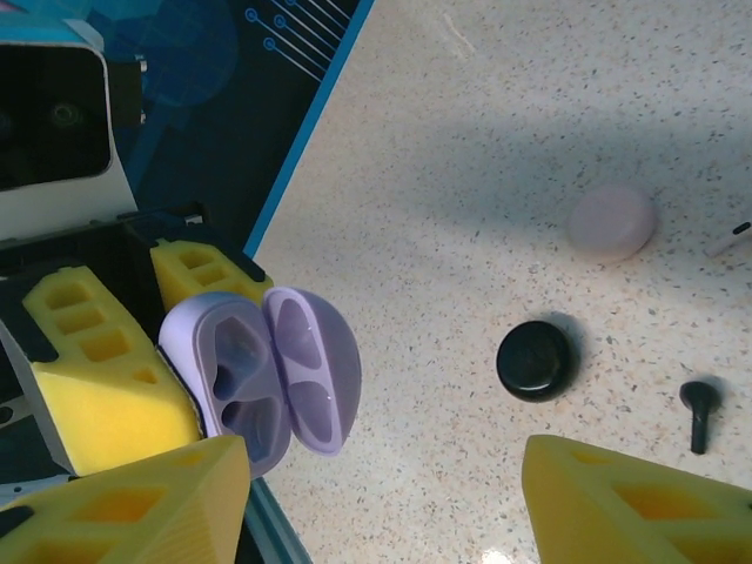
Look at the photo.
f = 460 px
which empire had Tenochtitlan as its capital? the Aztec Empire
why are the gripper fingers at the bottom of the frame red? They aren't red, they're yellow.
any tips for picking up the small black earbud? pinch the stem gently
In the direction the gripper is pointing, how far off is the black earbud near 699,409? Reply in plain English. 9.4 cm.
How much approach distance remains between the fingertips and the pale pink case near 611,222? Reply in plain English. Approximately 18.2 cm.
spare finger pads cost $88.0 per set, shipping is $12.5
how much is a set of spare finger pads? A set of spare finger pads costs $88.0.
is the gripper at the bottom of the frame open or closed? open
